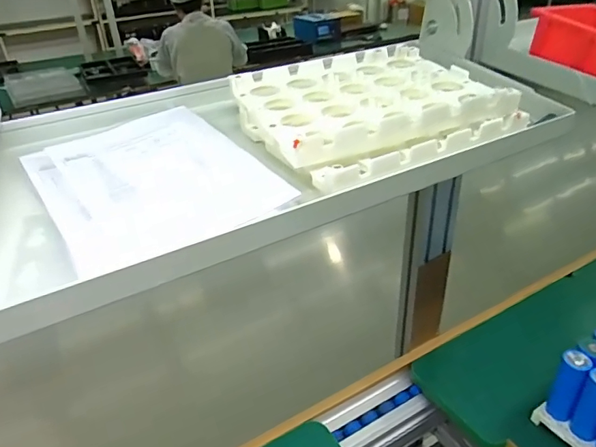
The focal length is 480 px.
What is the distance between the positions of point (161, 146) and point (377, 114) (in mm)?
211

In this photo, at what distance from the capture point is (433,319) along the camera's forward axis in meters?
0.975

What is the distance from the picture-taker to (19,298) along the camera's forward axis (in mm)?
325

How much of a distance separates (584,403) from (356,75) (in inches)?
24.51

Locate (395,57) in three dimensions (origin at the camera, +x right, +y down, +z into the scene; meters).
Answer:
(0.116, -0.199, 0.575)

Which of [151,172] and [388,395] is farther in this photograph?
[388,395]

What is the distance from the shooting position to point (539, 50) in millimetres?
673

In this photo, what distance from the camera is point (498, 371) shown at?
87.4 centimetres

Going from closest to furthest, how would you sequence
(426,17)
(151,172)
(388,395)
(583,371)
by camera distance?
(151,172) → (426,17) → (583,371) → (388,395)

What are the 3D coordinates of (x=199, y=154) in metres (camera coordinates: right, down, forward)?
(-0.094, -0.066, 0.457)

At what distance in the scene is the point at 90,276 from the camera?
1.127 ft

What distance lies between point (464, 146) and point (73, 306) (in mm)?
353

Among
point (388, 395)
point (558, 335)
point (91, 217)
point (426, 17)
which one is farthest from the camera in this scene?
point (388, 395)

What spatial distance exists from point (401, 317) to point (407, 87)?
574mm

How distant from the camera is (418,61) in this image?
565mm

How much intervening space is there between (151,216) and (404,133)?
233 millimetres

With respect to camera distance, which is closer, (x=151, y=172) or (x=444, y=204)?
(x=151, y=172)

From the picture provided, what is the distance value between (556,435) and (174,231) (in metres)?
0.749

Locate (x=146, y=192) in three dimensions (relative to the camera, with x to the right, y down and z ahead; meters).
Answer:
(-0.130, -0.027, 0.414)

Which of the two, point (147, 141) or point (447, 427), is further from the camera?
point (447, 427)

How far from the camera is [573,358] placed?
0.750 m

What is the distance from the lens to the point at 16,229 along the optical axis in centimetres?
37.5

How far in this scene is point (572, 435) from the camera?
0.777 meters
